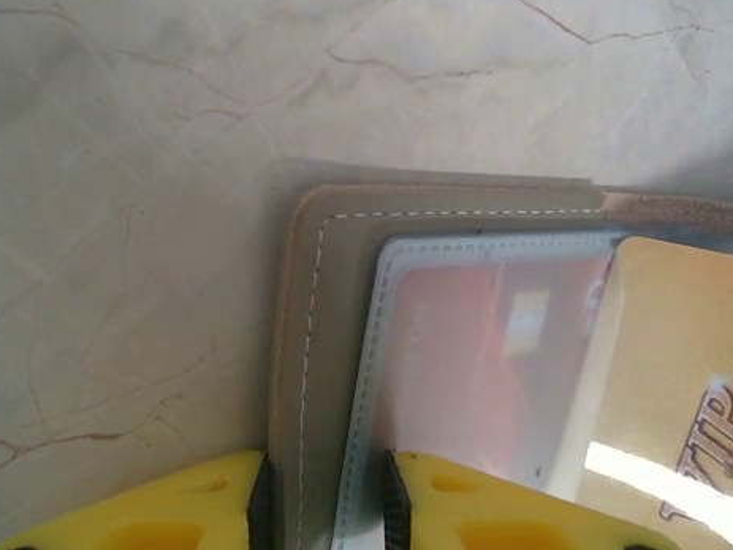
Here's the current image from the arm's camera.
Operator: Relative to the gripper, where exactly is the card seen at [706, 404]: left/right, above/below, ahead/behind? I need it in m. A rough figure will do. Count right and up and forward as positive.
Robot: [0.07, 0.00, 0.02]
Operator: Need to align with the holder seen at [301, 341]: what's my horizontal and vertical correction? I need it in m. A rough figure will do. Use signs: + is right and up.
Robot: [0.00, 0.02]
